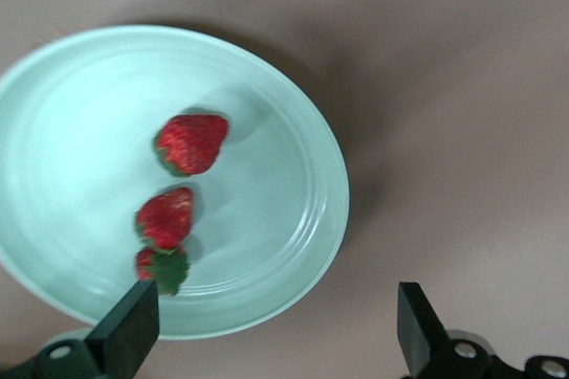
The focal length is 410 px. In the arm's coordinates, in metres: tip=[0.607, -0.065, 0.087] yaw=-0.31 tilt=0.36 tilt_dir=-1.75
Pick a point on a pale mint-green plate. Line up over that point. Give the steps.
Pale mint-green plate: pixel (281, 143)
Spot straight below the gripper: (279, 182)
Offset right in the picture ≈ 0.003 m
Offset up in the picture ≈ 0.025 m
Picture right, in the arm's axes = (cos(yaw), sin(yaw)) = (cos(-0.31), sin(-0.31)) = (0.952, -0.305)
Picture up, in the arm's axes = (-sin(yaw), cos(yaw)) = (0.305, 0.952)
Move = offset right × picture right + offset up × picture up = 0.003 × (0.952, -0.305) + 0.025 × (0.305, 0.952) = (0.010, 0.023) m
Target = tip + move = (0.607, -0.065) + (0.010, 0.023) = (0.617, -0.042) m
Distance to move = √(0.010² + 0.023²) = 0.025 m
Already lined up (within 0.02 m)? 0.025 ≥ 0.02, so no
